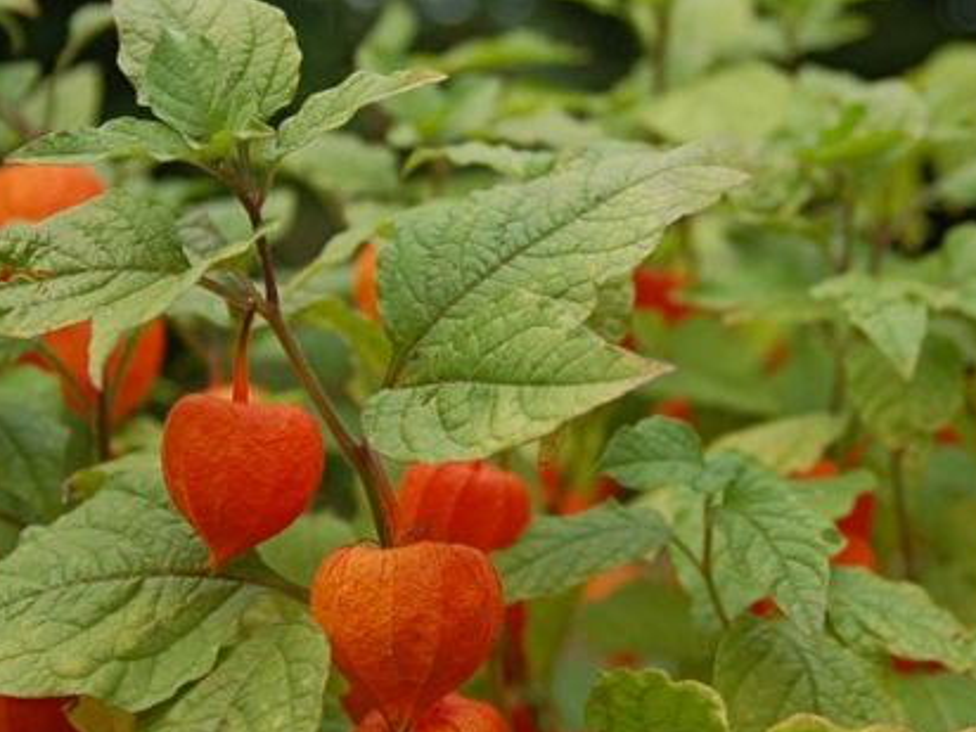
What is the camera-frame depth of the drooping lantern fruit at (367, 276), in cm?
81.2
